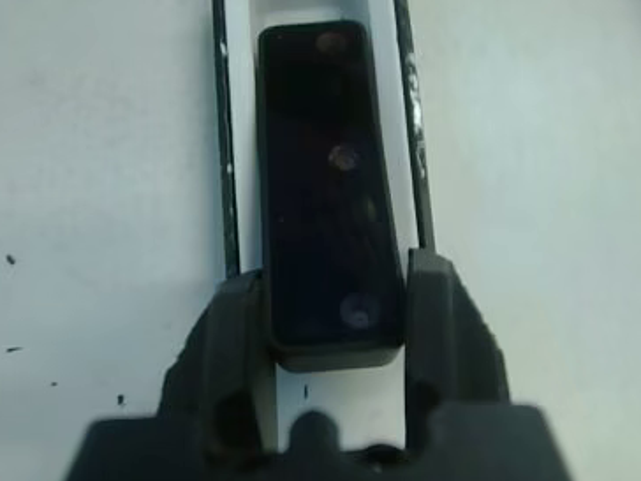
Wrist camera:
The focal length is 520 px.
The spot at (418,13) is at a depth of 16.0 centimeters.
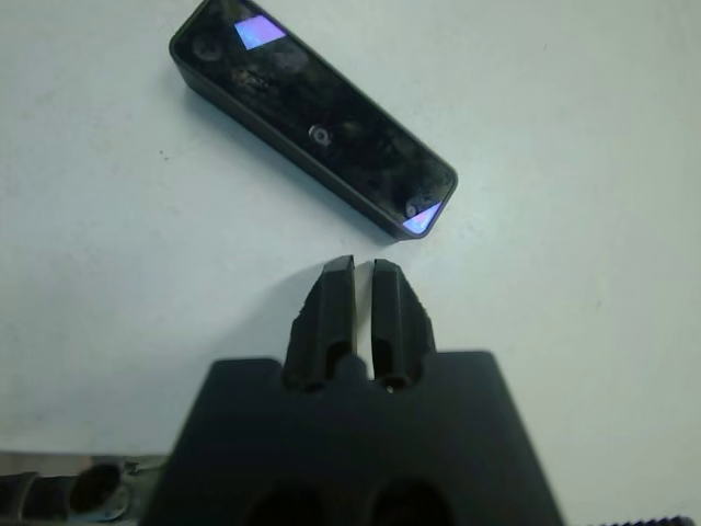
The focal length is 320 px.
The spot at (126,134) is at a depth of 10.4 centimeters.
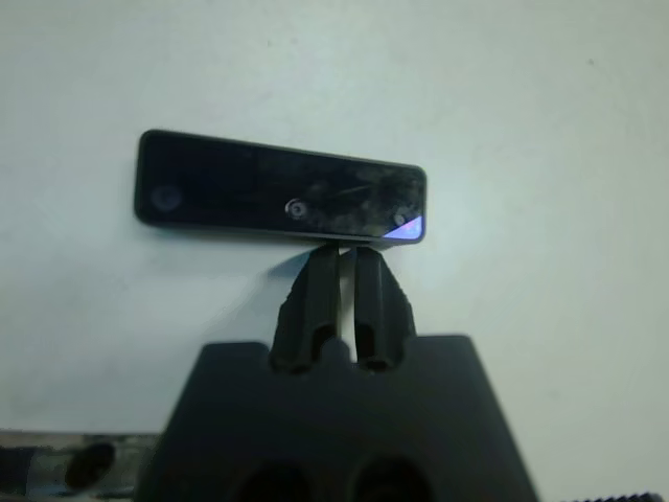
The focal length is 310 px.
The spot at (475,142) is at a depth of 12.8 centimeters.
